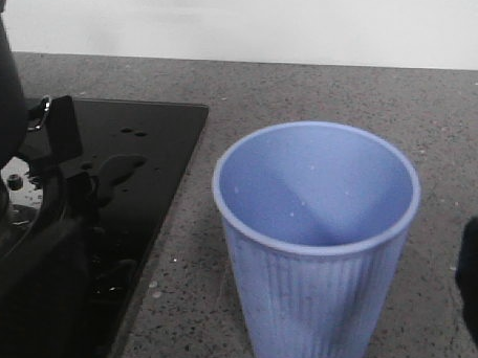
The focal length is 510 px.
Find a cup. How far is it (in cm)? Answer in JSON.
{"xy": [317, 197], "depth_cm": 25.3}
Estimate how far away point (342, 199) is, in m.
0.247
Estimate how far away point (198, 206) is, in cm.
34.7
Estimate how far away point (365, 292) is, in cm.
19.1
